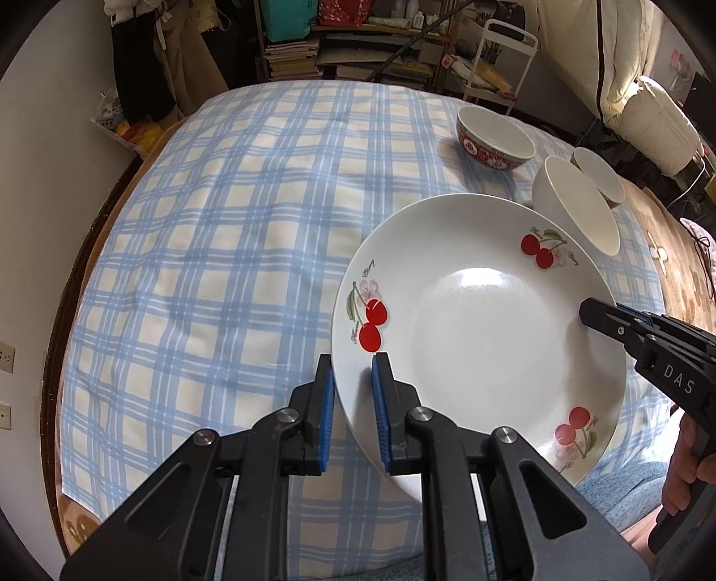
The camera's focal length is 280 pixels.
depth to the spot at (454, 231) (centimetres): 16
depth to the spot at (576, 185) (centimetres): 25
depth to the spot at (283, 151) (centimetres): 29
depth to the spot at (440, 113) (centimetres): 34
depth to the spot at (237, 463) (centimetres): 6
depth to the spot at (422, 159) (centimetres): 29
